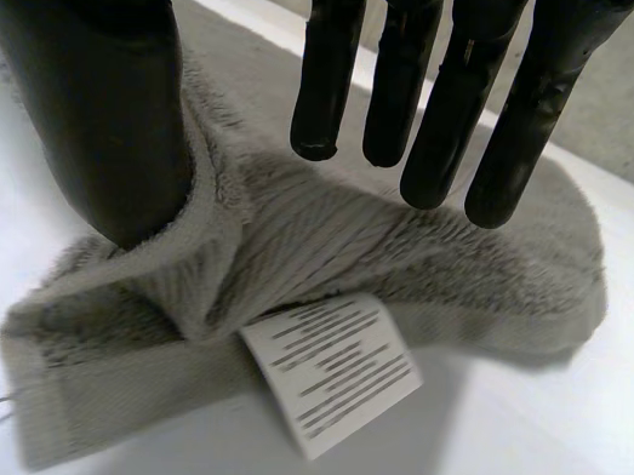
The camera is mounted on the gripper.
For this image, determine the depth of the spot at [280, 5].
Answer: It's 752 mm away.
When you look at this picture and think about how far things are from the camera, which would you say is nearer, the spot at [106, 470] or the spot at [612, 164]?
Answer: The spot at [106, 470], it seems.
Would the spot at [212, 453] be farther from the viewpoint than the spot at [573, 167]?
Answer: no
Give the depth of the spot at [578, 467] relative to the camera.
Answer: About 156 mm.
